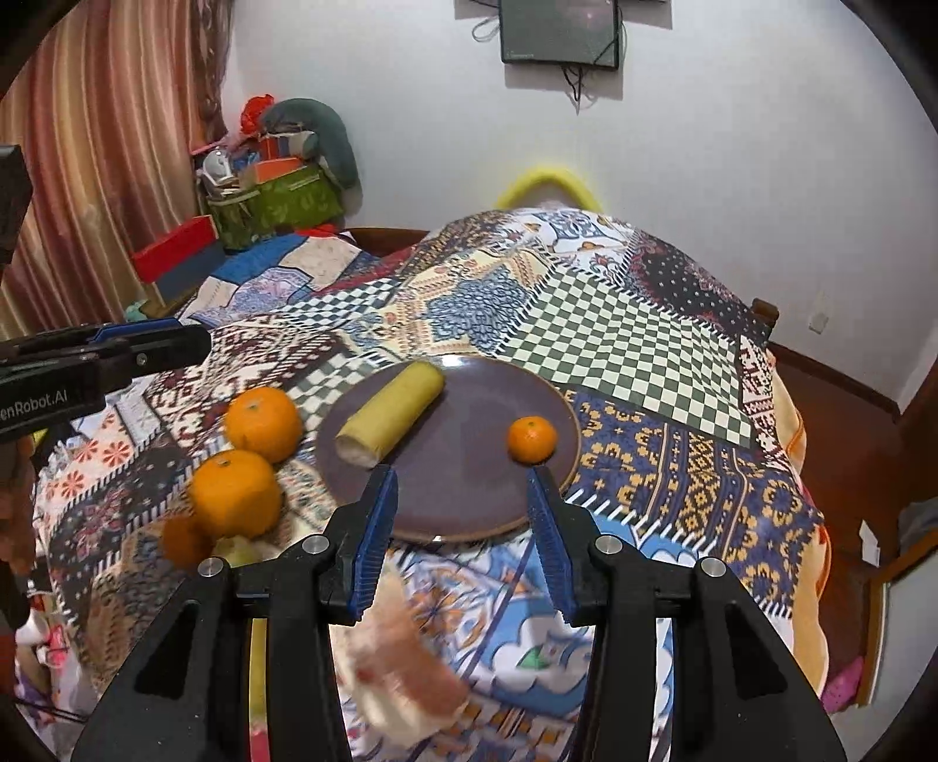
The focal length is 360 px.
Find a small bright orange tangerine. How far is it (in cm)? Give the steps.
Location: (531, 440)
Edge pixels: (507, 441), (558, 441)
Apparent span = 558 - 507 = 51 px
Physical span ≈ 3.5 cm
Distance from the camera = focal length · physical span / apparent span = 360 · 3.5 / 51 = 24.7 cm
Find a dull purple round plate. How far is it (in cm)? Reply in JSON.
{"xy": [473, 471], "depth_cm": 24.5}
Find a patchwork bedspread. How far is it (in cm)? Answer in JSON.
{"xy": [616, 346], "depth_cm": 34.7}
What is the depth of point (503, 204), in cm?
126.4
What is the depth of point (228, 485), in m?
0.187
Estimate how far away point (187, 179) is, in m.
1.148
